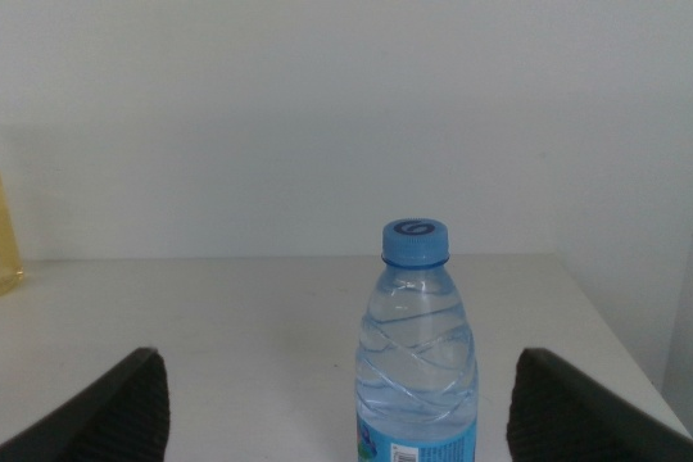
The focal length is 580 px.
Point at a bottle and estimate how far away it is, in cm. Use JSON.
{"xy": [417, 376], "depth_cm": 27.8}
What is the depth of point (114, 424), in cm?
9.0
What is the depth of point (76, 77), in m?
0.61
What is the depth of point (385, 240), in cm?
27.6
